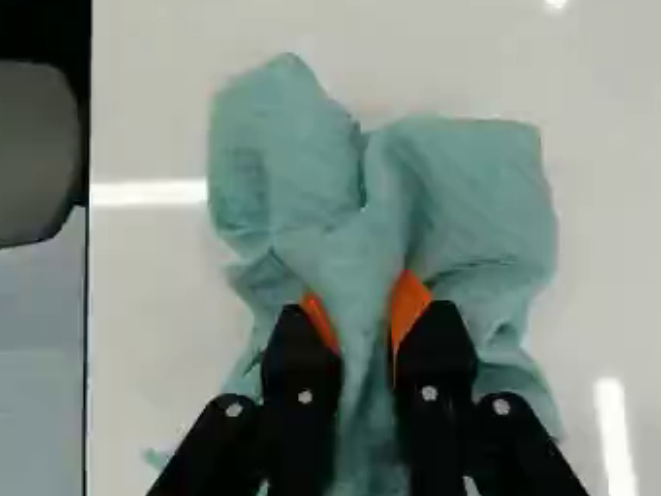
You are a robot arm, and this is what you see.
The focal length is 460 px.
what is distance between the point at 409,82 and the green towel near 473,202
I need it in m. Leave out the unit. 0.09
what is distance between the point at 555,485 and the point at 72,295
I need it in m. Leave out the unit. 1.09
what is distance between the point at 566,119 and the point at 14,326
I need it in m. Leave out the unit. 1.13
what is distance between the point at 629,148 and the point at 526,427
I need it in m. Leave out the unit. 0.16
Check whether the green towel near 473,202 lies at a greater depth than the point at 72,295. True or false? False.
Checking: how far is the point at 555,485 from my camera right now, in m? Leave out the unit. 0.10
